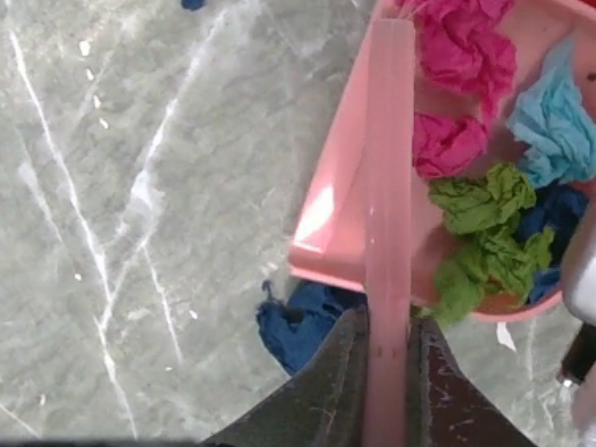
**Question:** Report the point-to-point distance between the spot at column 146, row 330 and the spot at column 179, row 184. I need it in cm.
**Answer:** 7.0 cm.

**Question:** In this picture, how far from the camera is the spot at column 146, row 330 in cm?
**Answer:** 32.1 cm.

**Question:** From this vantage point, how far off is the spot at column 140, row 64 in cm?
**Answer:** 28.4 cm.

